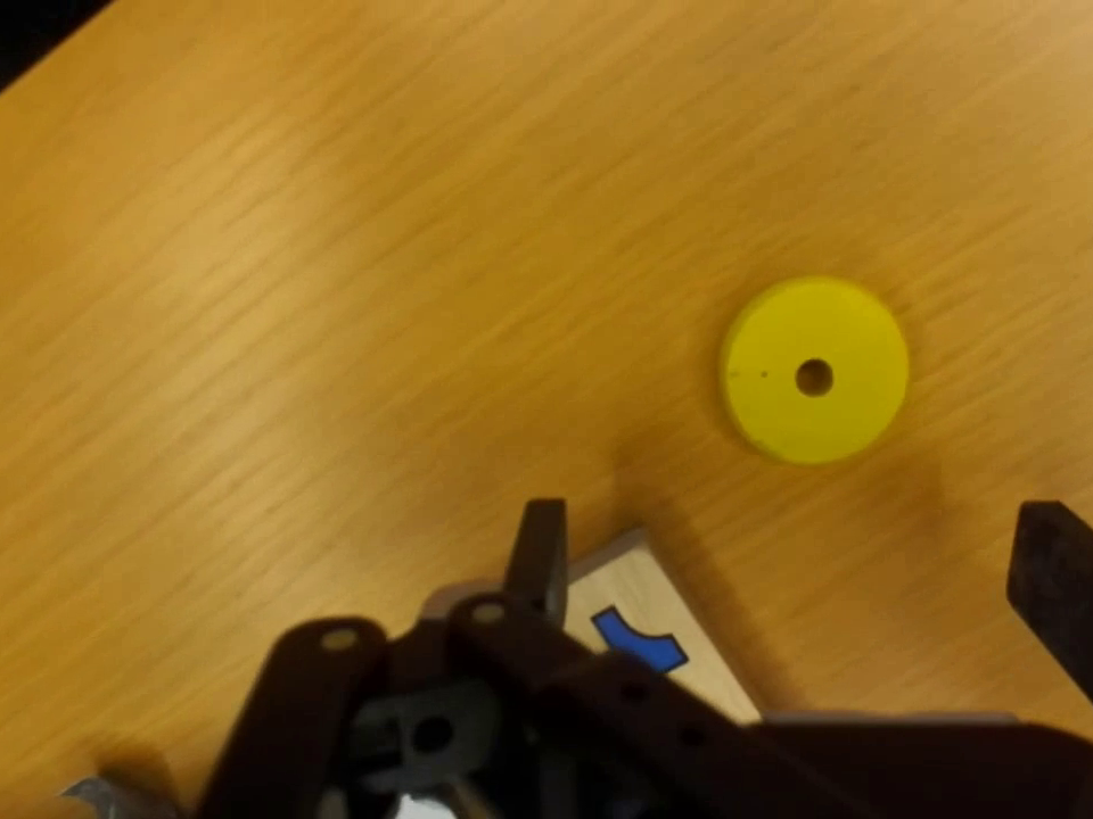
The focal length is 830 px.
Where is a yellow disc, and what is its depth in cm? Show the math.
Location: (816, 360)
Opposite edges: (727, 398), (903, 340)
Span in pixels = sqrt((903 - 727)^2 + (398 - 340)^2) = 185 px
True span ≈ 3.6 cm
Depth = focal length * true span / span in pixels = 830 * 3.6 / 185 = 16.2 cm
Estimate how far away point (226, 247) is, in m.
0.171
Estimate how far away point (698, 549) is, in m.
0.186
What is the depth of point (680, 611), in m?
0.178
